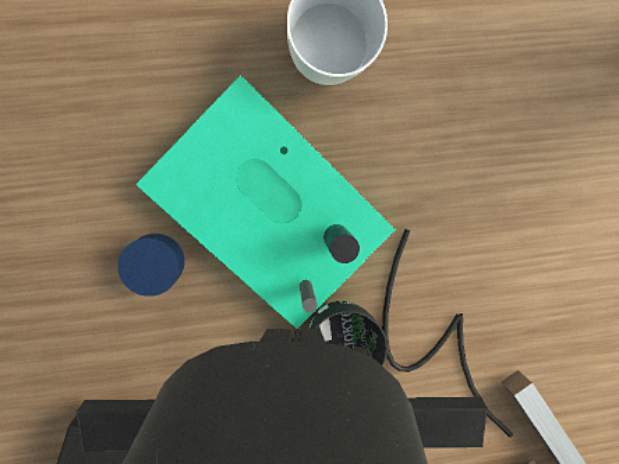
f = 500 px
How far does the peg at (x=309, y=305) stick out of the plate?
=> 2 in
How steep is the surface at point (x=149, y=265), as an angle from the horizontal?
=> 0 deg
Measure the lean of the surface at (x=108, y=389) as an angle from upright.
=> 90 deg
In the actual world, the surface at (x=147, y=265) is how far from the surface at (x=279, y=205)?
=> 4 in
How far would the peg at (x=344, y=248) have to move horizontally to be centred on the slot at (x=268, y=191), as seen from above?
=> 2 in
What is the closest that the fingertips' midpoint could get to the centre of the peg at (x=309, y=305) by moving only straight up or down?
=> 1 in
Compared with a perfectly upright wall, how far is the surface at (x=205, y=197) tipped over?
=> 90 deg
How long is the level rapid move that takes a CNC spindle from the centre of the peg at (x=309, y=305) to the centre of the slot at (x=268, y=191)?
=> 3 in
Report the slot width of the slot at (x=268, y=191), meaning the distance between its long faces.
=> 1 in
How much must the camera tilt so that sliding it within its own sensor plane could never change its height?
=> 10 deg
